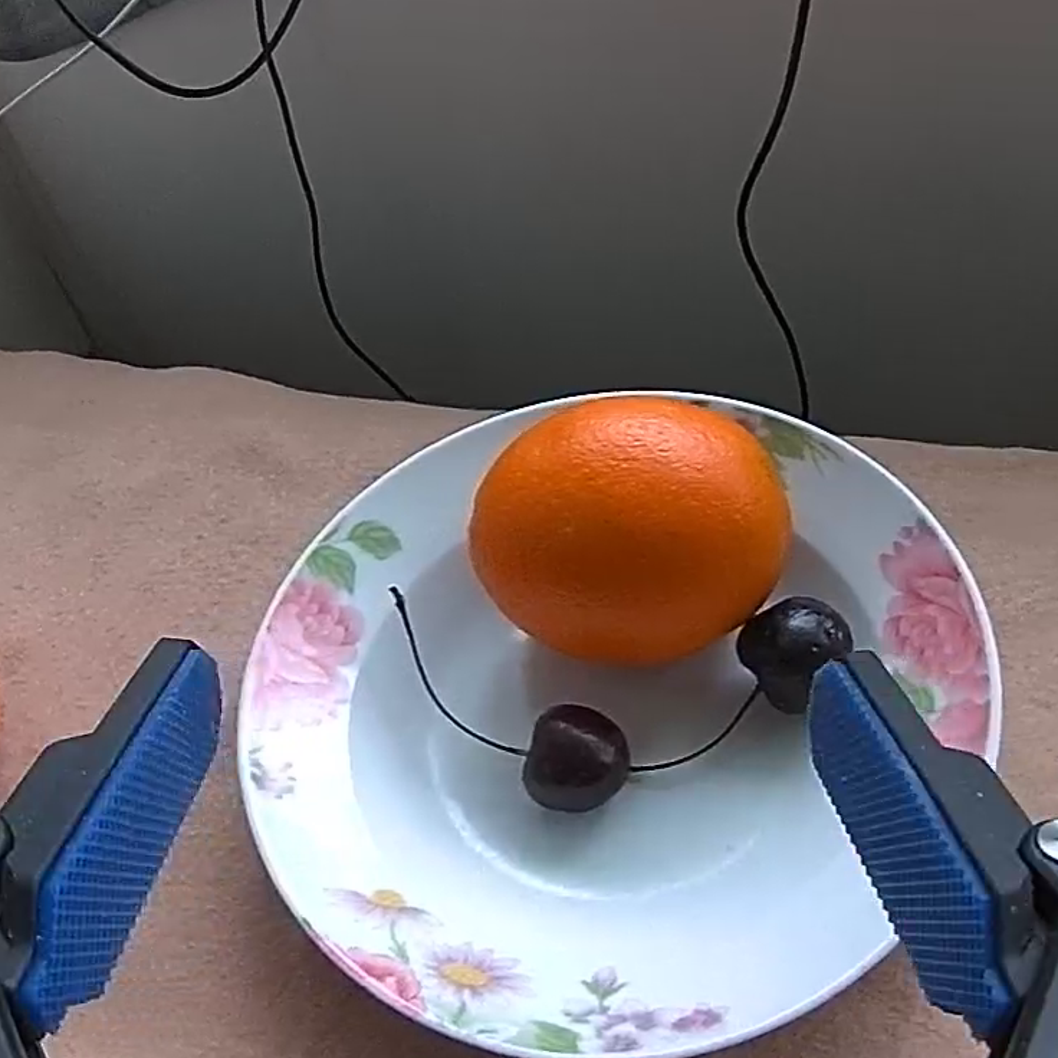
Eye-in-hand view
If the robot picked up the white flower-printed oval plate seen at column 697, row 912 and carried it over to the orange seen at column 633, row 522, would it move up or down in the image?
up
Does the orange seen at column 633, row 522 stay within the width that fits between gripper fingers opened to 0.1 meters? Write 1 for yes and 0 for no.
1
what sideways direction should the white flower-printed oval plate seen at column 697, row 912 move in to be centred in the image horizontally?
left
